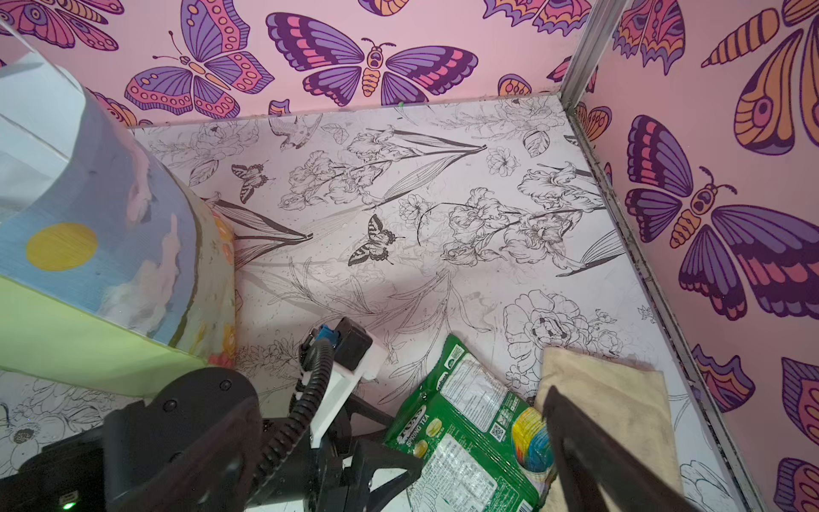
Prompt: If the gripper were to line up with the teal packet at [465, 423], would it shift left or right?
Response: right

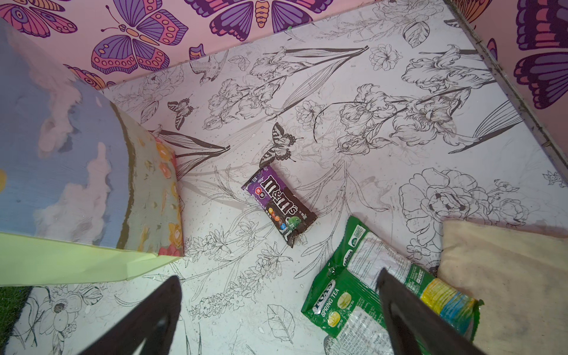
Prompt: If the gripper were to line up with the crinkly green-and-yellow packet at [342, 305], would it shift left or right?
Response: right

